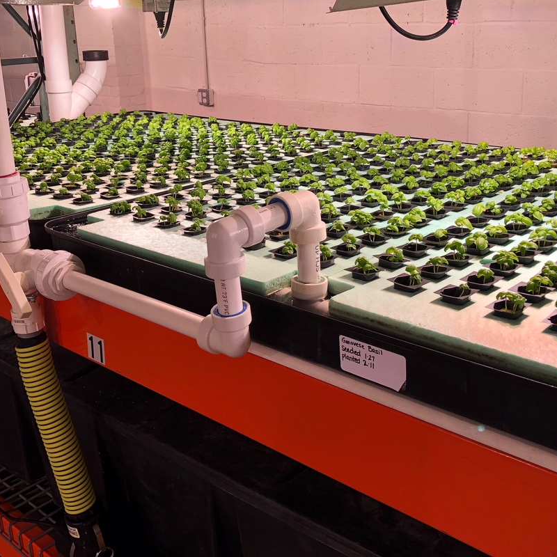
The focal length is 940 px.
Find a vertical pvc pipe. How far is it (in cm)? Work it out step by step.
Position in the image: (56, 61)
Opposite edges: (50, 5), (61, 120)
Apparent size = √((61 - 50)² + (120 - 5)²) = 116 px
Physical size ≈ 38.7 cm
Distance from the camera = focal length × physical size / apparent size = 940 × 38.7 / 116 = 313.6 cm
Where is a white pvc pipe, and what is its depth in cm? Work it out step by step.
Position in the image: (134, 304)
Opposite edges: (65, 277), (198, 327)
Apparent size = √((198 - 65)² + (327 - 277)²) = 142 px
Physical size ≈ 23.9 cm
Distance from the camera = focal length × physical size / apparent size = 940 × 23.9 / 142 = 158.2 cm
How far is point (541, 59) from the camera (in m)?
2.961
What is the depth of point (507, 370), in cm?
127.7
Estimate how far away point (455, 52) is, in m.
3.165
